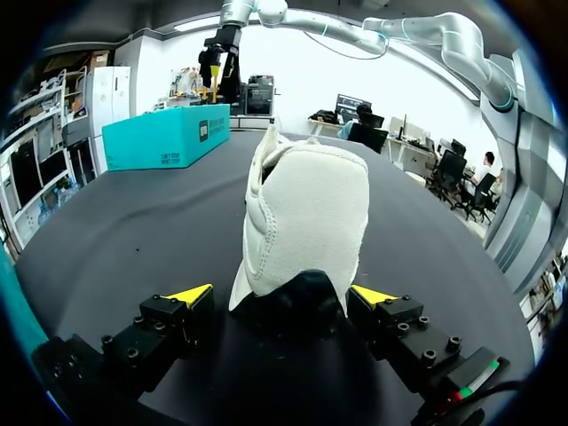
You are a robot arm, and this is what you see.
Operator: Does the spot at pixel (386, 217) or the spot at pixel (158, 212) sit farther from the camera?
Robot: The spot at pixel (386, 217)
Operator: Does the spot at pixel (179, 78) or the spot at pixel (440, 206) sit farther from the camera?
Robot: The spot at pixel (179, 78)
Operator: Does the spot at pixel (208, 358) or the spot at pixel (434, 169) sit farther from the camera?
Robot: The spot at pixel (434, 169)
Operator: Camera distance of the spot at pixel (314, 86)?
Robot: Approx. 2398 millimetres
Operator: I'm wondering how far the spot at pixel (208, 358) is from the spot at pixel (158, 212).
Robot: Approx. 207 millimetres
Operator: How much is the distance from the spot at pixel (314, 86) to the spot at pixel (434, 169)?
Robot: Approx. 2565 millimetres
